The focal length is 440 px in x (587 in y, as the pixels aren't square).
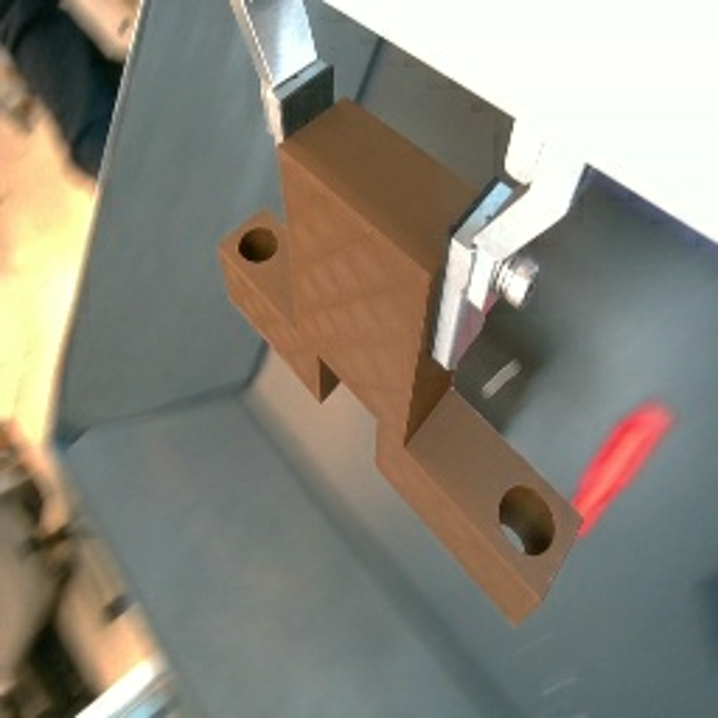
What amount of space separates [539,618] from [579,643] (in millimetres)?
33

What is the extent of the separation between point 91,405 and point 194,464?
14.0cm

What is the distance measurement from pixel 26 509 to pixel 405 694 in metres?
1.813

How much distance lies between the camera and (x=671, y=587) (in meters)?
0.343

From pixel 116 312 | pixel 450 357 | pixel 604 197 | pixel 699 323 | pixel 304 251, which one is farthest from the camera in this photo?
pixel 116 312

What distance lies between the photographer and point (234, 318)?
1.705ft

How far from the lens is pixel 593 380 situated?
36.5 cm

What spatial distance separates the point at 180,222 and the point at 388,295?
0.414m

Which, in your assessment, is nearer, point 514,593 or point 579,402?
point 514,593

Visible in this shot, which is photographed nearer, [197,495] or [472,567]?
[472,567]

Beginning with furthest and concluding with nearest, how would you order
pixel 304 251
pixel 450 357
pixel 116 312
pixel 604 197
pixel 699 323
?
pixel 116 312, pixel 604 197, pixel 699 323, pixel 304 251, pixel 450 357

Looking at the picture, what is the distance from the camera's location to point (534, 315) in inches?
15.19

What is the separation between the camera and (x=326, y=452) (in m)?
0.504

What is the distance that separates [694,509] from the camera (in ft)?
1.096

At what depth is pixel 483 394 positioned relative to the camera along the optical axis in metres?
0.405

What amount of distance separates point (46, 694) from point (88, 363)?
164.7 centimetres

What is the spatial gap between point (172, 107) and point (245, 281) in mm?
306

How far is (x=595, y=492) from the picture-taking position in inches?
13.75

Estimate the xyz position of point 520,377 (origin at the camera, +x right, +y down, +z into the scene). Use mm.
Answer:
(151, 13, 389)

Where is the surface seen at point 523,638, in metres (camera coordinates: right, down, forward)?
(0.159, 0.195, 0.402)

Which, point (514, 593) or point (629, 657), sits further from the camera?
point (629, 657)

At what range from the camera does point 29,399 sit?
168.4cm

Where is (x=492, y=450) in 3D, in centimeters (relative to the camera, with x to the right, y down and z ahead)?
(5.4, 2.6, 16.6)
